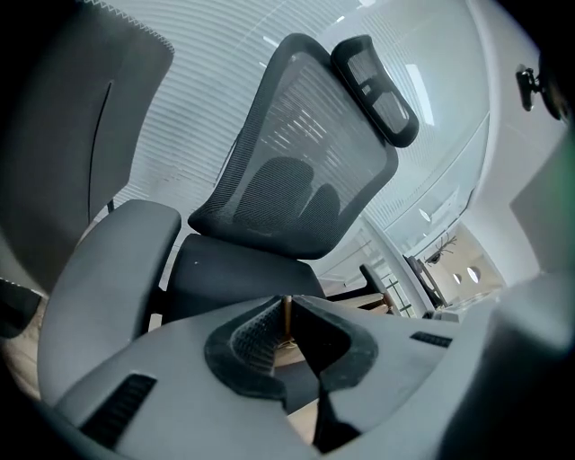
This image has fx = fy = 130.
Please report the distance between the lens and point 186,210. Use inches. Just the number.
19.9

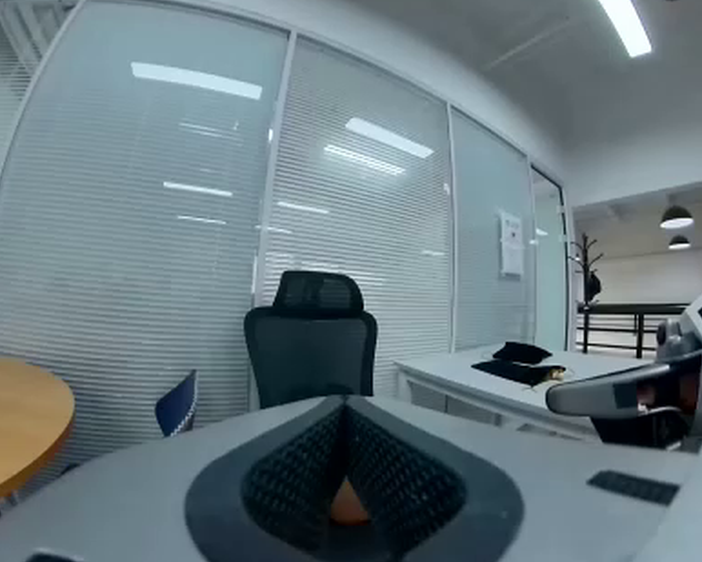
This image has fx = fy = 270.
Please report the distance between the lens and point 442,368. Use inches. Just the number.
47.0

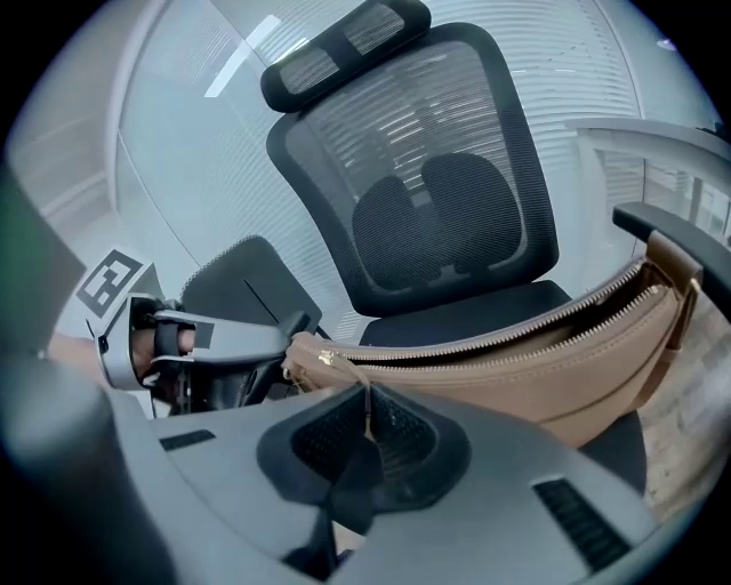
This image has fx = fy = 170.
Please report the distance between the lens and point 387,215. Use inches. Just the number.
12.1

